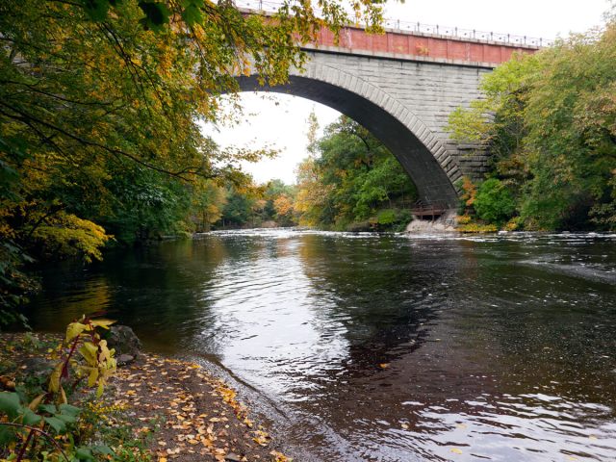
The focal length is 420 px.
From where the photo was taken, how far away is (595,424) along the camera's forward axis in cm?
317

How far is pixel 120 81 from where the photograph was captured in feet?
13.5

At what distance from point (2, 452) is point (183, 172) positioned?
2.60 metres

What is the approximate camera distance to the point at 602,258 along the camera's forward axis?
11523mm

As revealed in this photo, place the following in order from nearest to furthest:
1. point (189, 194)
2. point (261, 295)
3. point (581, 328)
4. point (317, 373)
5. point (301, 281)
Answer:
point (317, 373) → point (581, 328) → point (261, 295) → point (301, 281) → point (189, 194)

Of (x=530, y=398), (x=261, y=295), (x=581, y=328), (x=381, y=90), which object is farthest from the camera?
(x=381, y=90)

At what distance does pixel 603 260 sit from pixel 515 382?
930 centimetres

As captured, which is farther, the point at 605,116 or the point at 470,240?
the point at 470,240

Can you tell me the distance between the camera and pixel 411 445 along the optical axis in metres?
3.05

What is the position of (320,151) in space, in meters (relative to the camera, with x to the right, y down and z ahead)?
(1.32, -8.08, 43.00)

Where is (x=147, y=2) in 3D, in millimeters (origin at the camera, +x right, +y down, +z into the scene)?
(-567, -809, 1495)

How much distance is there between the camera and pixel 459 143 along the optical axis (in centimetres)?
2673

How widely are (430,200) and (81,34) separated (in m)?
28.6

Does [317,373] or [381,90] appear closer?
[317,373]

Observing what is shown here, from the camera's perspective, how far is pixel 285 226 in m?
77.2

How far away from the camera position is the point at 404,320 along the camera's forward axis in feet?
21.1

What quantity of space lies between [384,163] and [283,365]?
32243 mm

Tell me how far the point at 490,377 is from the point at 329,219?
138 ft

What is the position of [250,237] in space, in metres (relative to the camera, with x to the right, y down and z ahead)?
(-4.91, 0.54, 36.22)

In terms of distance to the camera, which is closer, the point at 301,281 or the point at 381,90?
the point at 301,281

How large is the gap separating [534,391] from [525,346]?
4.32 feet

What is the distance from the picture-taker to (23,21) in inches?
142

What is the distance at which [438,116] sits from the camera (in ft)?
85.8
